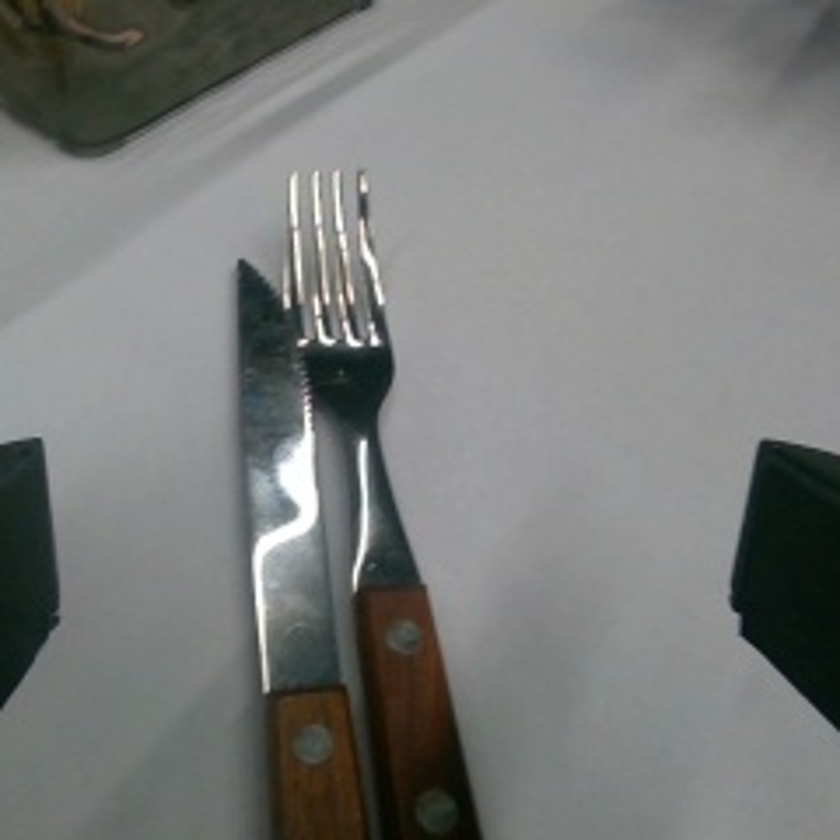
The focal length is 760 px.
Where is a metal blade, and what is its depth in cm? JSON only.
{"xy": [285, 540], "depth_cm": 14.3}
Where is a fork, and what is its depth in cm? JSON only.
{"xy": [334, 278], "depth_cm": 19.6}
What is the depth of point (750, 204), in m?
0.235
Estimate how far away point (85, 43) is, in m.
0.191
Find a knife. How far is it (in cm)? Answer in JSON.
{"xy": [313, 736], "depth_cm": 11.7}
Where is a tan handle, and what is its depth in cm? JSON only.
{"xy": [425, 799], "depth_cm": 11.3}
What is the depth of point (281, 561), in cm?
14.0
